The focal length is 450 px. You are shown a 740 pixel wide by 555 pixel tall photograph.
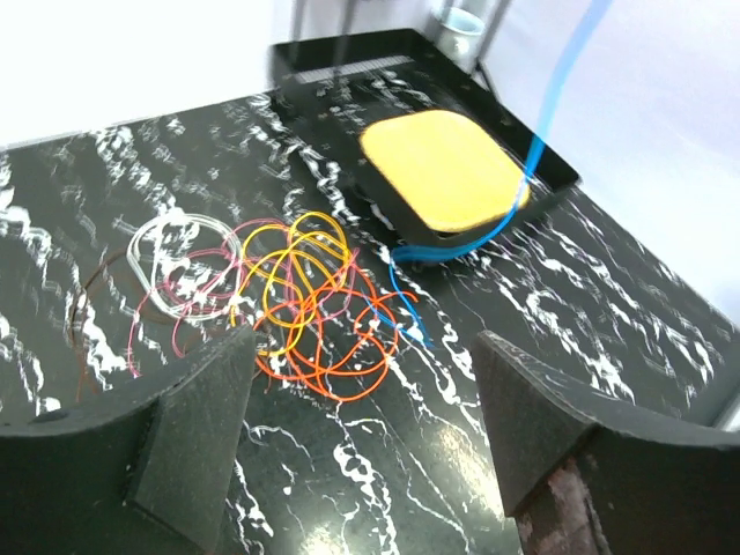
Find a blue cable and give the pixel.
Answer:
(538, 150)

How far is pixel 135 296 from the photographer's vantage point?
1.501 feet

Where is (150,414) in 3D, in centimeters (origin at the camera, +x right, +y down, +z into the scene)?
(-3.8, 2.3, 7.6)

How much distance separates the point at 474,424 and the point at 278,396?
0.201m

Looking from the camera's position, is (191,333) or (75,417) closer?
(75,417)

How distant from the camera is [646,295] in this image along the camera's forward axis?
63.1cm

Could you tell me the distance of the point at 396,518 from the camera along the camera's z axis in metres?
0.396

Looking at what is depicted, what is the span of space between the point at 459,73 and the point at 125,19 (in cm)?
48.9

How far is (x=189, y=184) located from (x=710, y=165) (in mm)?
712

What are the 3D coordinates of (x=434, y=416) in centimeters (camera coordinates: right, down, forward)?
(6.4, 13.7, 45.8)

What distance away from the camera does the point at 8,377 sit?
388 mm

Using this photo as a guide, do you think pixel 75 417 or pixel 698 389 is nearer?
pixel 75 417

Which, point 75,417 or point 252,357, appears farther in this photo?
point 252,357

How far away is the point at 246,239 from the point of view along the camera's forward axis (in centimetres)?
52.9

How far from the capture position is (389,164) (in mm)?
572

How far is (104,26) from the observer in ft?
1.617

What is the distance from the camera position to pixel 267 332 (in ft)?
1.537

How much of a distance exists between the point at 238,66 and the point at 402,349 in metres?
0.464
